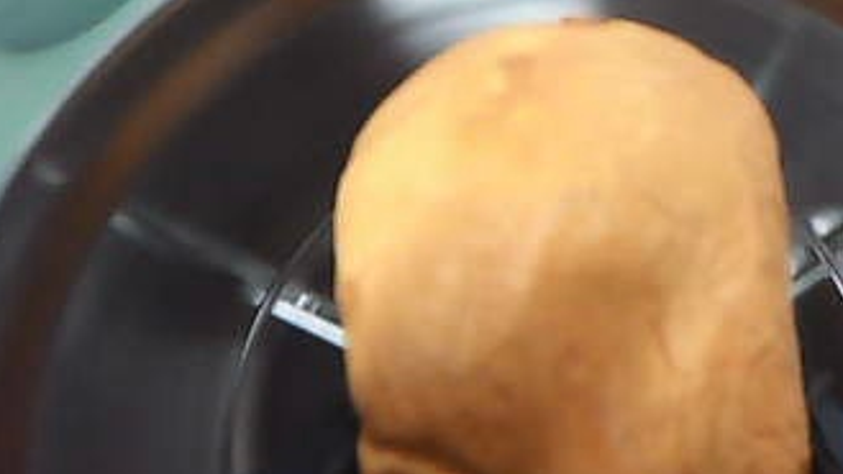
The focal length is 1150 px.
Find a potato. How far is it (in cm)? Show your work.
Location: (572, 367)
Edges: (359, 420), (803, 390)
Apparent span = sqrt((803 - 359)**2 + (420 - 390)**2) = 445 px
True span ~ 3.7 cm
Depth = focal length * true span / apparent span = 1150 * 3.7 / 445 = 9.6 cm
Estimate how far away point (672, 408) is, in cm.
9.0
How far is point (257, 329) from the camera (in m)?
0.170
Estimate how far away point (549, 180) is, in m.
0.092
